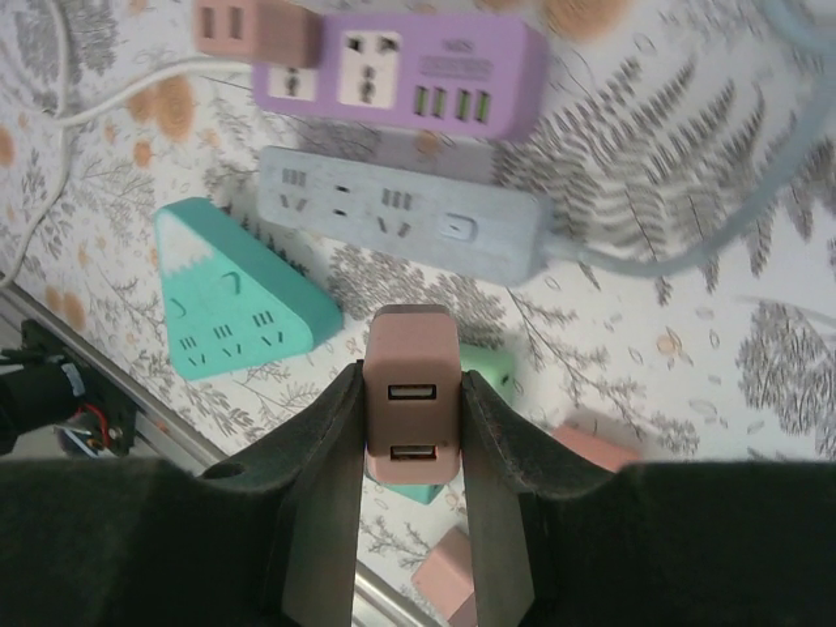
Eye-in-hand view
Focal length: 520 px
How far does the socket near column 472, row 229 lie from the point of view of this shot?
23.8 cm

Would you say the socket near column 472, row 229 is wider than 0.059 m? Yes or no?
no

